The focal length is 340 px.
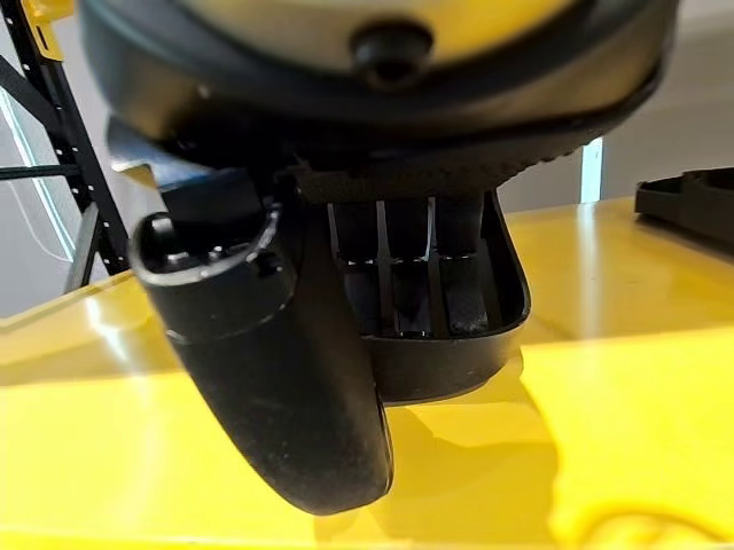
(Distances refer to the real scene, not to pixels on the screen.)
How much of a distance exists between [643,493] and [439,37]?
0.411 ft

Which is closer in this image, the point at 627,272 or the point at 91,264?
the point at 627,272

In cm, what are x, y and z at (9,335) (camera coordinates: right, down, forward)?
(-37.9, 5.2, 36.2)

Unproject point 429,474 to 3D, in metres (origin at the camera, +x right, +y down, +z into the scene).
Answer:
(0.021, 0.062, 0.113)

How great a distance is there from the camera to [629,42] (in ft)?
0.143

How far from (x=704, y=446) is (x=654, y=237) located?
0.859 ft

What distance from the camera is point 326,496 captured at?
7.3 centimetres

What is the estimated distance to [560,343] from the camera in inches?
6.63

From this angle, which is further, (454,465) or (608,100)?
(454,465)

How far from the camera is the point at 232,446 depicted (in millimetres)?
143

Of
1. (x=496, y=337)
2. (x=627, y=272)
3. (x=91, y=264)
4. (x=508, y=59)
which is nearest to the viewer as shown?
(x=508, y=59)

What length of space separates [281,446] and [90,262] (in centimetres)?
64.9

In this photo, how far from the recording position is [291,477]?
2.67 inches

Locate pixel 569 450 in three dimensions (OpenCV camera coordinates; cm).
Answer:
(6.7, 5.4, 11.3)

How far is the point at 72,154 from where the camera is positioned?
1.818ft

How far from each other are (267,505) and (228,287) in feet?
0.323

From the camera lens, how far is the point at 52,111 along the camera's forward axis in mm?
524

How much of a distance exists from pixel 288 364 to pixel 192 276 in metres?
0.020

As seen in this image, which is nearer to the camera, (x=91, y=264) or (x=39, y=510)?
(x=39, y=510)

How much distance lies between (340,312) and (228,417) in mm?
27

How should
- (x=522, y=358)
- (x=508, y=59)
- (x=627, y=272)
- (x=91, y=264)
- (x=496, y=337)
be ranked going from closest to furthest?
(x=508, y=59), (x=496, y=337), (x=522, y=358), (x=627, y=272), (x=91, y=264)

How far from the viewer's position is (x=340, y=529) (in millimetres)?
102

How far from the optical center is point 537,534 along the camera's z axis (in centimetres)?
9.1
